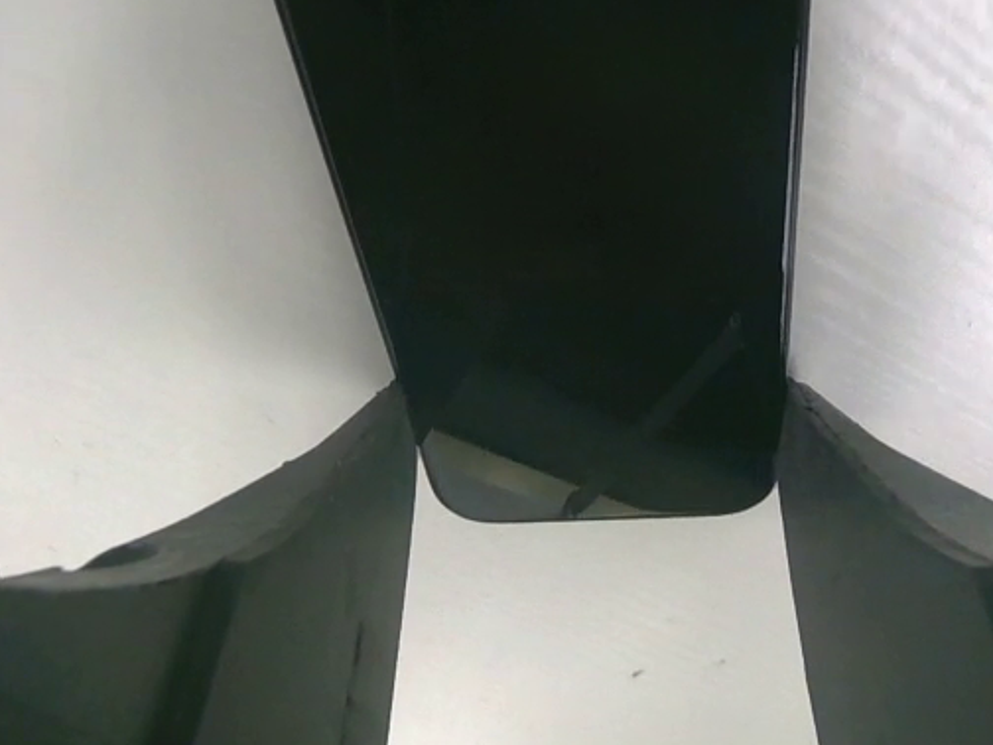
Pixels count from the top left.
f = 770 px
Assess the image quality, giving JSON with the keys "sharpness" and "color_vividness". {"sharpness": "slightly soft", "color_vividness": "muted"}
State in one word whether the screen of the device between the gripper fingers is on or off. Off
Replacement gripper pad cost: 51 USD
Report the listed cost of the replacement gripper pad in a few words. 51 USD
tcp to the phone near <568, 142> along the approach axis, how far about 1.0 cm
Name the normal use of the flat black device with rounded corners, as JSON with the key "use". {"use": "making calls, messaging and running apps"}
Sideways adjustment for the phone near <568, 142>? left: 0.5 cm
